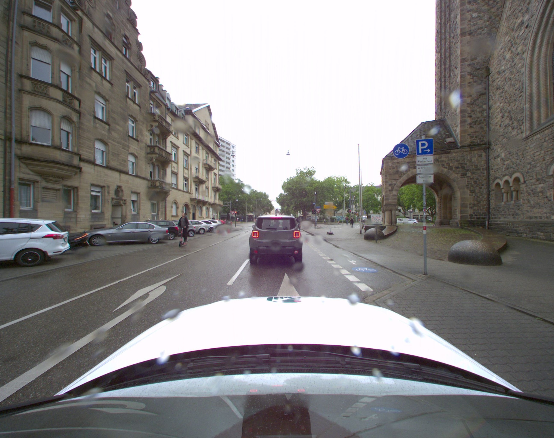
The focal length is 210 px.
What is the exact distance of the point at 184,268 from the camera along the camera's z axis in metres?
6.60

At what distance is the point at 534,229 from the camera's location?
1125cm

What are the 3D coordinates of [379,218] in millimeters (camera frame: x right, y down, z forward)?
(19862, 224, 41605)

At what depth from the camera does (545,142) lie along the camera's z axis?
1058 centimetres

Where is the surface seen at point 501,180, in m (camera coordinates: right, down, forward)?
(15.19, -2.50, 14.23)

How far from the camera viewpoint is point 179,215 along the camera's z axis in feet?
97.0

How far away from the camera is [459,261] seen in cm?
675

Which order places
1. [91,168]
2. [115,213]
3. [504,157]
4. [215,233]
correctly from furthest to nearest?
[215,233] → [115,213] → [91,168] → [504,157]

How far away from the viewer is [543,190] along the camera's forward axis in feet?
35.2

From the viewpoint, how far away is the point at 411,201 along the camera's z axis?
211 feet

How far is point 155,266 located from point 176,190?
24.6 m

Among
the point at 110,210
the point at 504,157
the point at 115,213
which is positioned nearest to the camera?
the point at 504,157

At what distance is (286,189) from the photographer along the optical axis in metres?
75.3

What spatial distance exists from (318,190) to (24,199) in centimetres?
6670

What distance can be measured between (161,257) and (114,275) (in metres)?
2.68

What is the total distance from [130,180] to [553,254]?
2741 cm

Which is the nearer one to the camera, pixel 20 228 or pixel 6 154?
pixel 20 228

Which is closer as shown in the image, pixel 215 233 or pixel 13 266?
pixel 13 266

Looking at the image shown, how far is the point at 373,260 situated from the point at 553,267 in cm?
445

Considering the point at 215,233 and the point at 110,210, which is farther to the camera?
the point at 215,233

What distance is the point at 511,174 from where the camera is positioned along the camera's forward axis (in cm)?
1318

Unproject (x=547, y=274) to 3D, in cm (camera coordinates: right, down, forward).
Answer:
(644, 135, 500)

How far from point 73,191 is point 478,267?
2220cm
